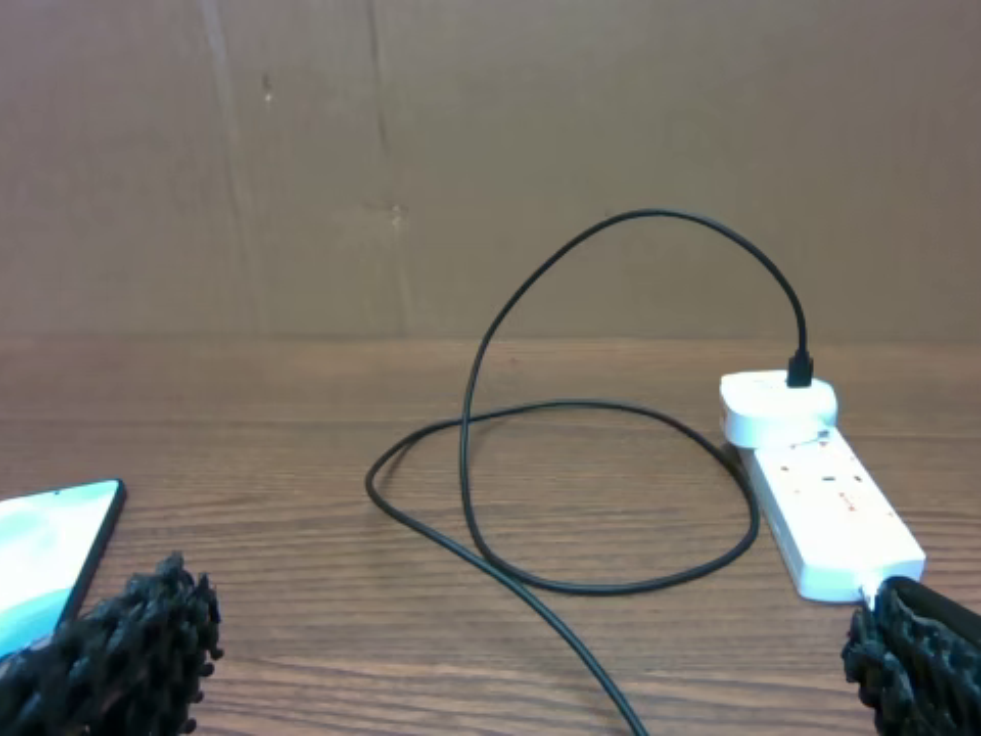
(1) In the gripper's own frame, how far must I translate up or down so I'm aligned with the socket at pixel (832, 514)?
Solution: 15.0 centimetres down.
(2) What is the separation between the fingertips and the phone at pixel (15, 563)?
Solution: 40.0 centimetres.
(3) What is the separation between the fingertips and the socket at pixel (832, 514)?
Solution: 30.7 centimetres.
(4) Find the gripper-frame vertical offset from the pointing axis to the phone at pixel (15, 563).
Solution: 17.6 centimetres down.
